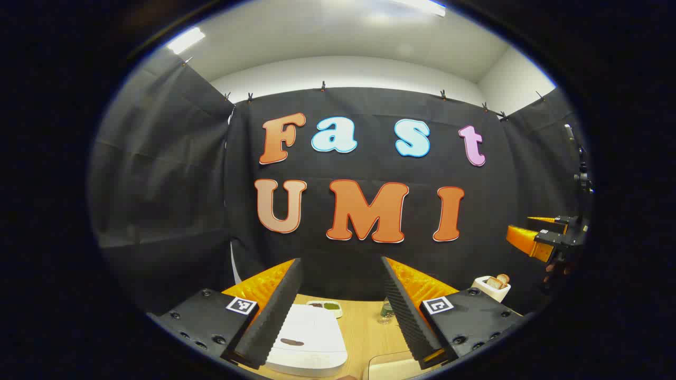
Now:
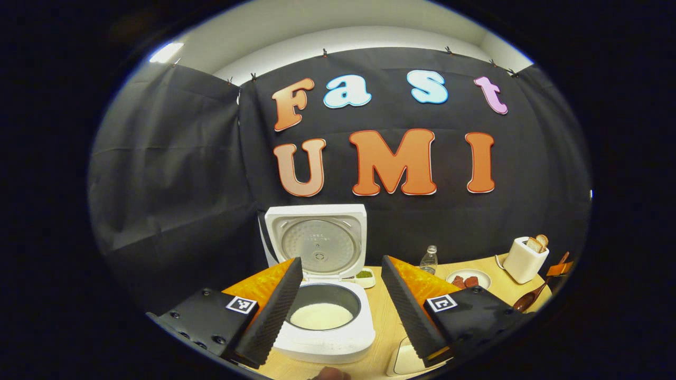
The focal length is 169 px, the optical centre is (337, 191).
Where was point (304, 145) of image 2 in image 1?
[285, 184]
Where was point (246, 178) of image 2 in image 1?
[225, 204]
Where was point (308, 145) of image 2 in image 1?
[289, 185]
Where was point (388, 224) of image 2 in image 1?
[356, 266]
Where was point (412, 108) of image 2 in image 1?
[393, 161]
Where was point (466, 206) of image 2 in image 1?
[430, 252]
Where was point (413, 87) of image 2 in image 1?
[398, 138]
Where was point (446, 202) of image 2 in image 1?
[412, 249]
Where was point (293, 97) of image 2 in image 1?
[283, 131]
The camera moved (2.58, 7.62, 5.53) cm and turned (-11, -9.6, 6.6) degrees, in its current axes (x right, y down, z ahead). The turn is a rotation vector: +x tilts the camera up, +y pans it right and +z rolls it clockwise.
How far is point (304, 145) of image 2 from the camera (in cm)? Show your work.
Match in image 1: (285, 184)
Lens distortion: too large to triangulate
Depth by eye ≈ 83.7 cm
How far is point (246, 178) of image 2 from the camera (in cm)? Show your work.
Match in image 1: (225, 204)
Lens distortion: too large to triangulate
Depth by eye ≈ 100.1 cm
